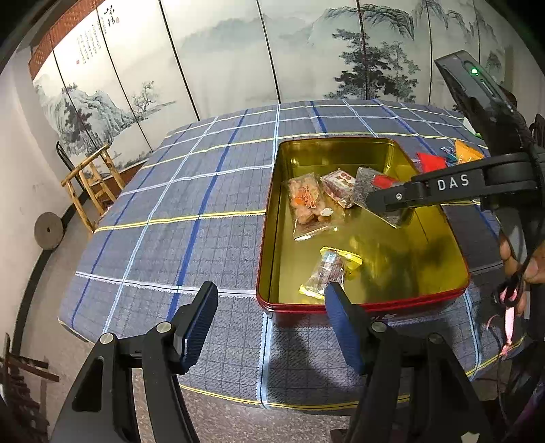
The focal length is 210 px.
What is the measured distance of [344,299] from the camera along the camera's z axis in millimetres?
93

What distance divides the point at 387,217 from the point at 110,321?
335mm

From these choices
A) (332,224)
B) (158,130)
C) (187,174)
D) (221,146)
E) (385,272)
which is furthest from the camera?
(158,130)

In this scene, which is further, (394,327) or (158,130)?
(158,130)

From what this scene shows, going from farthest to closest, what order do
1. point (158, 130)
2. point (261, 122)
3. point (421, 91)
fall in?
point (158, 130) → point (421, 91) → point (261, 122)

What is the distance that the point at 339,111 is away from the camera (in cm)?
47.4

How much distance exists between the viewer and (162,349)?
6.0 centimetres

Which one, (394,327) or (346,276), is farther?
(346,276)

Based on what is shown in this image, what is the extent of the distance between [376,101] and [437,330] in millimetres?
662

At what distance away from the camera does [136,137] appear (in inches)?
46.72

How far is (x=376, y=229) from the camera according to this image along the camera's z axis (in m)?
0.216

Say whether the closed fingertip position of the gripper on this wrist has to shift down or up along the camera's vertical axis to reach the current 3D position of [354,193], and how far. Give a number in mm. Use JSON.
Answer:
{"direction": "up", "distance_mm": 74}

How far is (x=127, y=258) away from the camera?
0.260 metres

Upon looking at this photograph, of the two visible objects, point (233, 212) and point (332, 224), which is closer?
point (332, 224)

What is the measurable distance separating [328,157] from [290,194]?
101 millimetres

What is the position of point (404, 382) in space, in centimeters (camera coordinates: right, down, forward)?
(10.8, 12.2, 11.0)

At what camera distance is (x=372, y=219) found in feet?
0.744

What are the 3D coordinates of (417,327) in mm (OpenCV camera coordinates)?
(129, 85, 139)

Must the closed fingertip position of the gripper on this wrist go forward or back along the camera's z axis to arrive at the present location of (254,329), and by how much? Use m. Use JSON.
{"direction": "forward", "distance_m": 0.042}

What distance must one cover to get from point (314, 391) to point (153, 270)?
22.8 cm

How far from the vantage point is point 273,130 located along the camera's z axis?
1.436 feet

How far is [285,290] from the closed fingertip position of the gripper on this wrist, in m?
0.065

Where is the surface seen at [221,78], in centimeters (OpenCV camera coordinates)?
(-27.2, -83.6, 89.7)

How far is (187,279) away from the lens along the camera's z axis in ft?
0.718

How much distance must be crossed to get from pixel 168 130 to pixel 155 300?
1.328 metres

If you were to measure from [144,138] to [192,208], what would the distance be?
1359 millimetres

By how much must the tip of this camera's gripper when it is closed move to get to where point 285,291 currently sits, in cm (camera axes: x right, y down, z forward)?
(1.4, 2.1, 6.0)
